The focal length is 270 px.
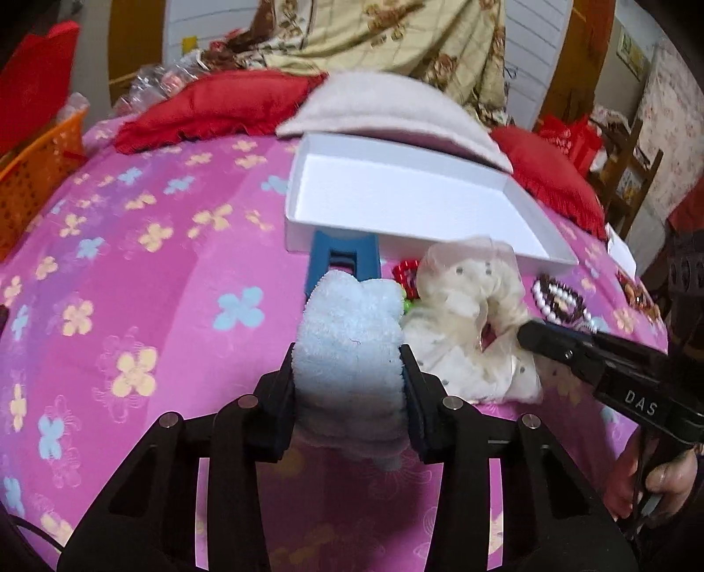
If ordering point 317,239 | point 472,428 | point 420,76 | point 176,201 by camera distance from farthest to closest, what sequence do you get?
point 420,76 > point 176,201 > point 317,239 > point 472,428

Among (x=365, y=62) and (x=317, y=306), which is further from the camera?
(x=365, y=62)

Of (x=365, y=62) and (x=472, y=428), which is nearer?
(x=472, y=428)

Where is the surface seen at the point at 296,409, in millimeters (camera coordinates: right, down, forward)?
(-19, 44, 91)

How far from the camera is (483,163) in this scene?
1.395 ft

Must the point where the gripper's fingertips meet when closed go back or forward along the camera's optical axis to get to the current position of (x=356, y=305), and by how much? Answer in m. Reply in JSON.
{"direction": "back", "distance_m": 0.020}

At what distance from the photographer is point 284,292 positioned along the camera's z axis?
7.46 inches

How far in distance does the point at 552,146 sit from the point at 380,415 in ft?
2.423

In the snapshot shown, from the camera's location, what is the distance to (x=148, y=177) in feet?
0.884

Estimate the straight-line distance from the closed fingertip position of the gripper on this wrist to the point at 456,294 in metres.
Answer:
0.077

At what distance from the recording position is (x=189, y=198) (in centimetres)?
24.7

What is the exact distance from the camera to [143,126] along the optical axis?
1.053 feet

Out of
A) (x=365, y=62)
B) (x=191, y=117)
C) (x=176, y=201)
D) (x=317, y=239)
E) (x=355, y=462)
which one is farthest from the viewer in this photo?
(x=365, y=62)

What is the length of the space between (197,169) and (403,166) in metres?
0.285

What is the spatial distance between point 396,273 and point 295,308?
0.275ft

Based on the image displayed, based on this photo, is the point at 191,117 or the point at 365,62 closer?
the point at 191,117

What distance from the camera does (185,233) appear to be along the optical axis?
0.212 metres

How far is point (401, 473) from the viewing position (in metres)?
0.122

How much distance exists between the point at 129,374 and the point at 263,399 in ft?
0.407

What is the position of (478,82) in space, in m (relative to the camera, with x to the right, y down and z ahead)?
(0.517, -0.813, 0.752)

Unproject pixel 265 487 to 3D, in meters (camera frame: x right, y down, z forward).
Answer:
(-0.042, 0.103, 0.107)

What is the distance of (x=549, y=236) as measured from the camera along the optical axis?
0.958 feet

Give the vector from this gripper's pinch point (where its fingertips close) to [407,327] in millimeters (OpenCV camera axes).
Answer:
(33, -13, 15)

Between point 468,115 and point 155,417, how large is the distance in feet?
2.000

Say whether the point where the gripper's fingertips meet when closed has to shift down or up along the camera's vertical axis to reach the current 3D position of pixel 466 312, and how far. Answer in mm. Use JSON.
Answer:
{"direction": "up", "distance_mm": 20}

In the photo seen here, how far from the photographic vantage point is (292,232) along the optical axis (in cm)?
20.1

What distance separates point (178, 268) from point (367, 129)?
342 millimetres
